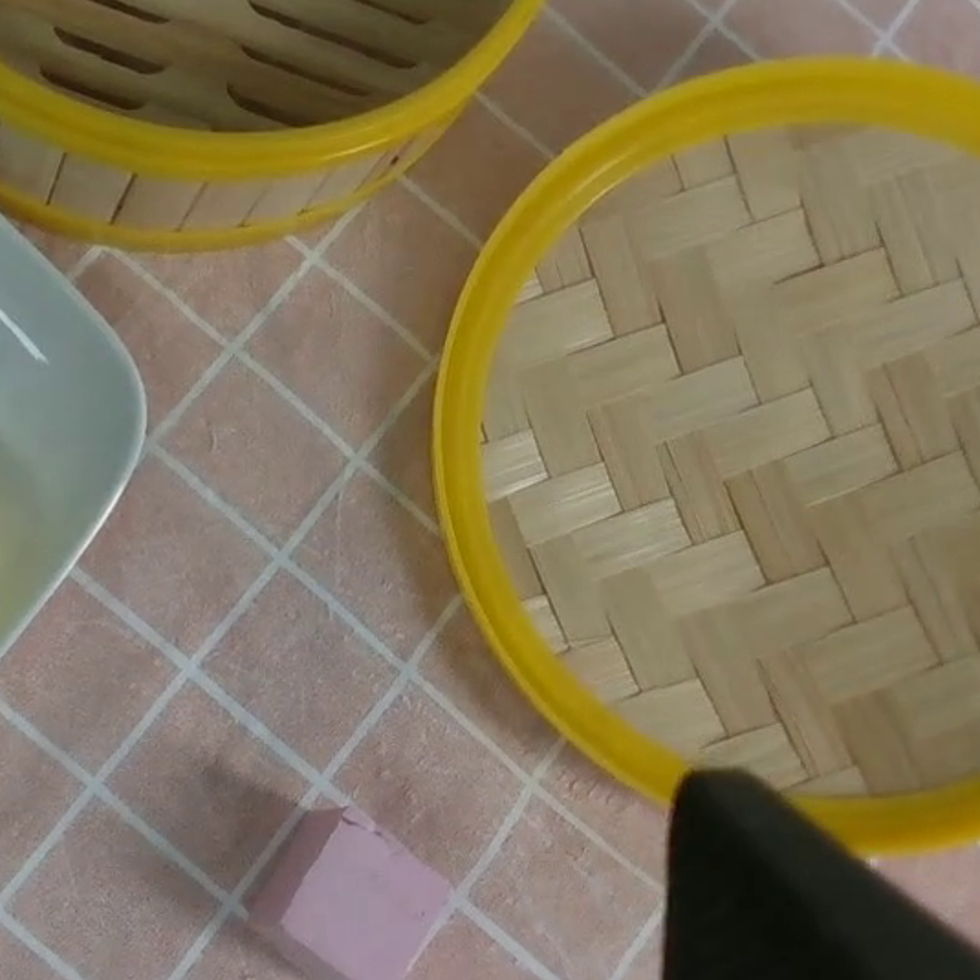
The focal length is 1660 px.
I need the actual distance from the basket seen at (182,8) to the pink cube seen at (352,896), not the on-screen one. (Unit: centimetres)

24.8 centimetres

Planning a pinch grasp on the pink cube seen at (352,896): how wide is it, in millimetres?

43 millimetres

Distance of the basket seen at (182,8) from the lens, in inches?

18.5 inches

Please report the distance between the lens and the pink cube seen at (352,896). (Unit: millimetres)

416 millimetres

